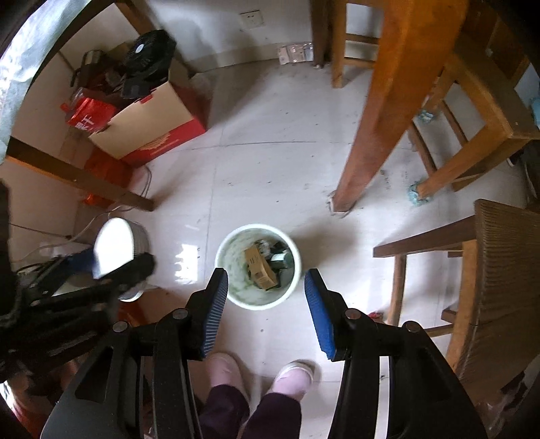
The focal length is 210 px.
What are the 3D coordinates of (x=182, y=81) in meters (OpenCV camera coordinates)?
(-0.279, -0.486, 0.551)

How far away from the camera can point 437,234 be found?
0.221 m

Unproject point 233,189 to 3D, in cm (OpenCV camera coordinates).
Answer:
(-9.7, -10.8, 66.0)

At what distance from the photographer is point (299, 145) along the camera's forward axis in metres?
0.644

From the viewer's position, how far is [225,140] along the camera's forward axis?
0.699 m

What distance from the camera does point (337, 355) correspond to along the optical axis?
2.47 inches

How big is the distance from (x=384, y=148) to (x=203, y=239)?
57.6 centimetres

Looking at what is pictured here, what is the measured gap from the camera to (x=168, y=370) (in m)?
0.051

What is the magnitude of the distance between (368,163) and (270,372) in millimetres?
639

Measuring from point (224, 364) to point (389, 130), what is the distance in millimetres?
688

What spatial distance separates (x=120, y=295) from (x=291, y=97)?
0.806 metres

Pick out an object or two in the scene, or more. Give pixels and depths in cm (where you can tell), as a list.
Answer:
- tin (118, 247): 14.8 cm
- brown cardboard packet (260, 267): 54.1 cm
- black fan (149, 57)
- pale tiled floor (270, 169): 64.8 cm

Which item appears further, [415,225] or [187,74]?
[187,74]

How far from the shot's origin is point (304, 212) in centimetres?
60.7

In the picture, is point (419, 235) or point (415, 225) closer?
point (419, 235)

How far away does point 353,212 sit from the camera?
580 millimetres

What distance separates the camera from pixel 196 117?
0.634 meters

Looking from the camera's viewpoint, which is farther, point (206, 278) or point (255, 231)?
point (206, 278)
